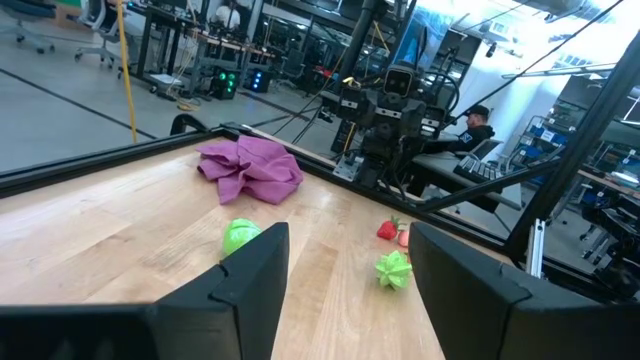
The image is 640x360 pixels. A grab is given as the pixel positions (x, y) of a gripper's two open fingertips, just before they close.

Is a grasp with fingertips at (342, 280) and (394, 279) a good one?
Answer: No

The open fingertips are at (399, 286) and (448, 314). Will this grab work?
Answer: No

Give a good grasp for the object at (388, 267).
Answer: [[368, 262], [413, 288]]

